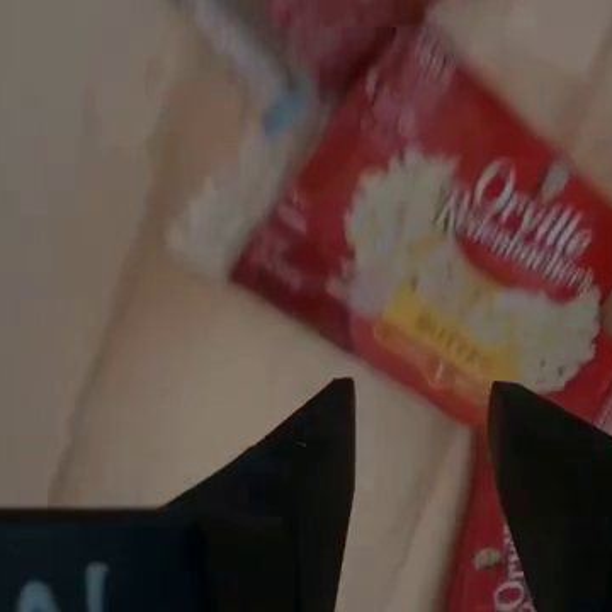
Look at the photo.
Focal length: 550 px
Query: how far left or right do the fingers have to go to be in line with the popcorn bag at pixel (439, 245)
Measure in inches.
Result: 0.4 right
Query: Robot, how far up or down in your own frame do you need to shift to line up with the popcorn bag at pixel (439, 245), in inches?
Result: 0.4 up
Query: Is the gripper going to be short of the popcorn bag at pixel (439, 245) even after moving 2 inches in the direction it points? True or false?
Result: true
